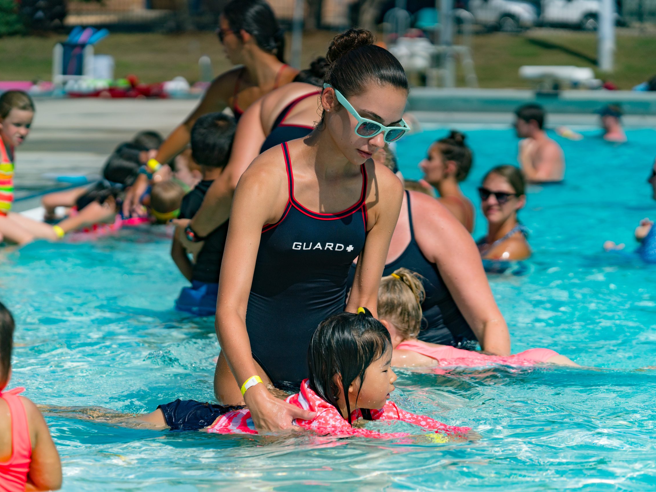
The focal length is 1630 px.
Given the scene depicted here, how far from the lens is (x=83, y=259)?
14323 millimetres

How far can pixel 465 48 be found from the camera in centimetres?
4057

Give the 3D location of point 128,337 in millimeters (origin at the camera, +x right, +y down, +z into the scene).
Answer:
(-1261, 579, 10278)

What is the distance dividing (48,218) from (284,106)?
9.20 meters

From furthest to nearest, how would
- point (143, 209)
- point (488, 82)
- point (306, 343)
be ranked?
1. point (488, 82)
2. point (143, 209)
3. point (306, 343)

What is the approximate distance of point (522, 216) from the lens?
19552 millimetres

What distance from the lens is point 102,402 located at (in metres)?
8.01

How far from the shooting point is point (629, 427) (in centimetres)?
687

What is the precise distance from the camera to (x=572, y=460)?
20.1ft

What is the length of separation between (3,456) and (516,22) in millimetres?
64961

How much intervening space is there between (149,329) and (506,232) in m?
4.07

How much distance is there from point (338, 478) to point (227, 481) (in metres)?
0.38

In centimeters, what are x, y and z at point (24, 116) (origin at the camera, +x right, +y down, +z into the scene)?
(-249, -106, 1336)

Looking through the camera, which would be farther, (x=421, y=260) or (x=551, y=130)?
(x=551, y=130)

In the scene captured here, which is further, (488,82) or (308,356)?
(488,82)

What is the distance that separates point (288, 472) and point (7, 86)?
41.5m

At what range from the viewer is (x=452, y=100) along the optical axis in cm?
3291

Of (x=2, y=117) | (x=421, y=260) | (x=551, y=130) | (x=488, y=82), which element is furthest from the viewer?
(x=488, y=82)

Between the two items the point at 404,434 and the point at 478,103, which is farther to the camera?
the point at 478,103

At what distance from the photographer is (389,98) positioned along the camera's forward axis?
534cm

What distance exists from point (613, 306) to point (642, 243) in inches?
68.0

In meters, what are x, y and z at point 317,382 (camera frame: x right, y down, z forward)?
(-0.04, 0.49, 5.79)

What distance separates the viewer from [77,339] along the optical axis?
33.4 feet
